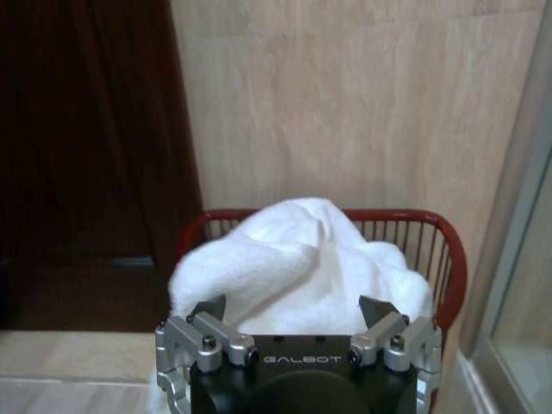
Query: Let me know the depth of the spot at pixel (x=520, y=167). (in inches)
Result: 16.1 inches.
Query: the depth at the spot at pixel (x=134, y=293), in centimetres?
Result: 73.6 centimetres.
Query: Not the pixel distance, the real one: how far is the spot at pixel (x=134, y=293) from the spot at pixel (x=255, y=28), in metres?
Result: 0.607 metres.
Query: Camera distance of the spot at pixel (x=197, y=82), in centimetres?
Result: 43.4 centimetres.
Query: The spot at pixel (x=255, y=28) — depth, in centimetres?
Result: 40.0 centimetres.
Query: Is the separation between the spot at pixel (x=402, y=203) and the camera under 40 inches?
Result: Yes.
